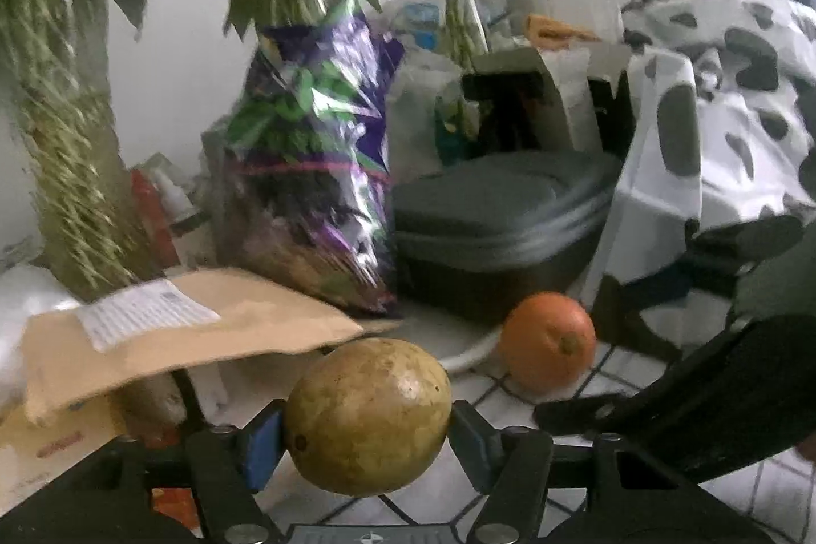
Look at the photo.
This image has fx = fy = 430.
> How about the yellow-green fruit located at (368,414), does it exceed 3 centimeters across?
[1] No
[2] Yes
[2]
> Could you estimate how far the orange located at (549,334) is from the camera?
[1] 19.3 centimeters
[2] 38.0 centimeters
[1]
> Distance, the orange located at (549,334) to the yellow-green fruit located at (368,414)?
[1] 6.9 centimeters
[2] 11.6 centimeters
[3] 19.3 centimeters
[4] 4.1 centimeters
[2]
